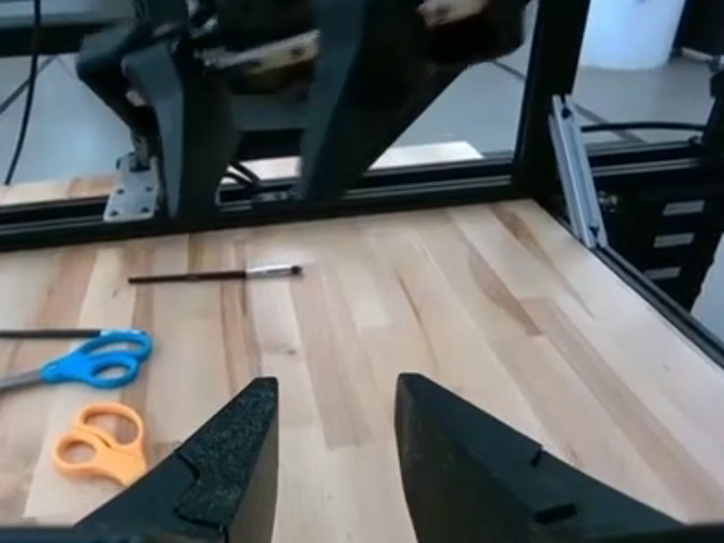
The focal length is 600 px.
Q: Is the orange scissors seen at [116, 463] narrow enough to be grasped by fingers that can open only to 3cm? Return JSON.
A: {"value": false}
Q: In camera-relative terms, what left/right, up/down and forward/back movement carries the blue scissors seen at [90, 360] to the position of the orange scissors seen at [116, 463]? Answer in cm. Use signs: + is right and up and forward. Return JSON.
A: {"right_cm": 4.1, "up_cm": -5.1, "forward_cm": -8.2}
